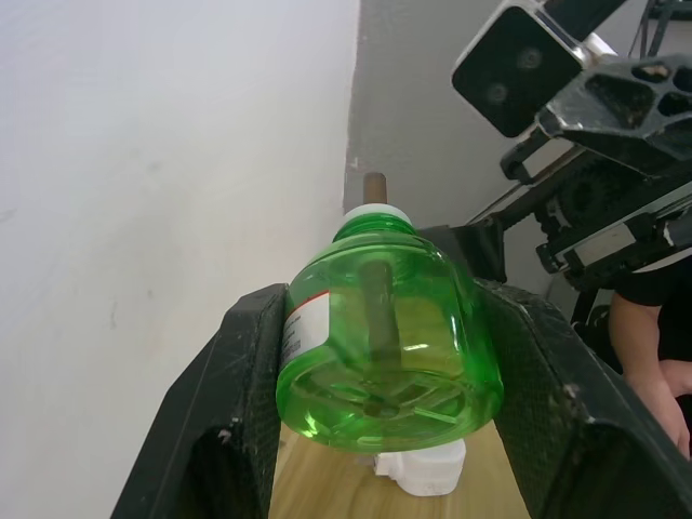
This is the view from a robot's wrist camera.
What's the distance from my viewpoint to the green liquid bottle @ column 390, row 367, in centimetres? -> It's 6.9 centimetres away.
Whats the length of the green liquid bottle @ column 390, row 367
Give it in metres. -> Best guess, 0.057 metres.
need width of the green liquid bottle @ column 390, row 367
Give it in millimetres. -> I'd say 38 millimetres.
